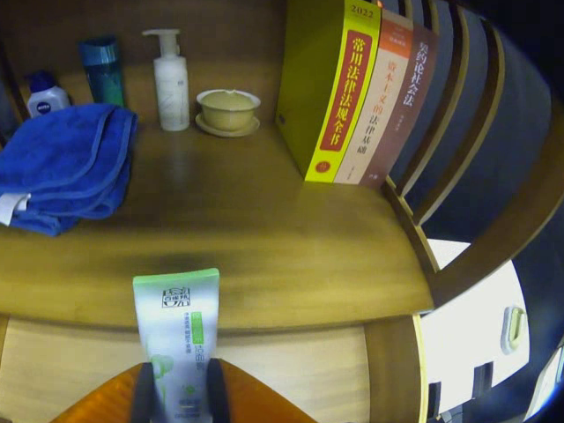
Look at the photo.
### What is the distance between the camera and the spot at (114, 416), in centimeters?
6.3 centimeters

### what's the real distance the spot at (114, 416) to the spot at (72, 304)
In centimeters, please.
16.8 centimeters

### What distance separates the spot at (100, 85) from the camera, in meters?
0.307 meters

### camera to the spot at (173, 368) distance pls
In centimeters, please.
11.7 centimeters

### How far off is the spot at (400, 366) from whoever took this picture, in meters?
0.265 meters

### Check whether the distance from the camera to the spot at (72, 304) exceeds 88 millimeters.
Yes

